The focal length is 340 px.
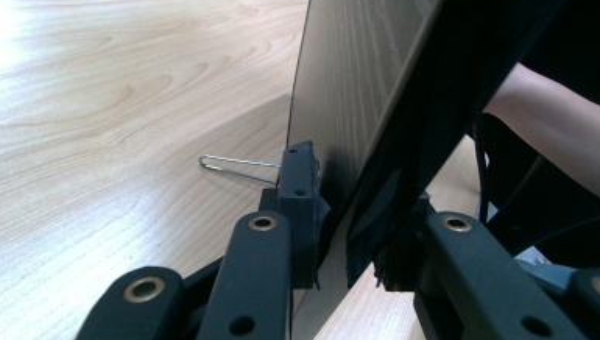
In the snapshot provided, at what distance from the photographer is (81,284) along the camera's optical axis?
0.651 feet

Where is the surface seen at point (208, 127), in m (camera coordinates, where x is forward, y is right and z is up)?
(0.313, -0.085, 0.040)

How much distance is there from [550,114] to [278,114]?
29.1 centimetres

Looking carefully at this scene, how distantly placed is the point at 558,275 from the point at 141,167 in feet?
0.849

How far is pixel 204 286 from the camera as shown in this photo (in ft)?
0.238

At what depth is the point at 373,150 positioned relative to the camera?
66 mm

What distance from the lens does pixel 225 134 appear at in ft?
1.037

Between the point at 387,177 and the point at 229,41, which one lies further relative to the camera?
the point at 229,41

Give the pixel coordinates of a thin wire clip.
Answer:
(234, 166)

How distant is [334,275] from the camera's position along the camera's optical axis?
0.304ft

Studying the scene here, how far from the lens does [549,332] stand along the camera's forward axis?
49 mm

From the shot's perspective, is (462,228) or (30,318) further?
(30,318)

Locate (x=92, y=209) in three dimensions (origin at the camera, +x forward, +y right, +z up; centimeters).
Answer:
(22.5, -13.7, -2.6)

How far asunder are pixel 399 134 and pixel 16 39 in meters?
0.340

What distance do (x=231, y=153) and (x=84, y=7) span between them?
0.684ft

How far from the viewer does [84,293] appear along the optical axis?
196 mm

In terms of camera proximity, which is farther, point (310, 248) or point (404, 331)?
point (404, 331)

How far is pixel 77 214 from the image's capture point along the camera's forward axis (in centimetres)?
21.9
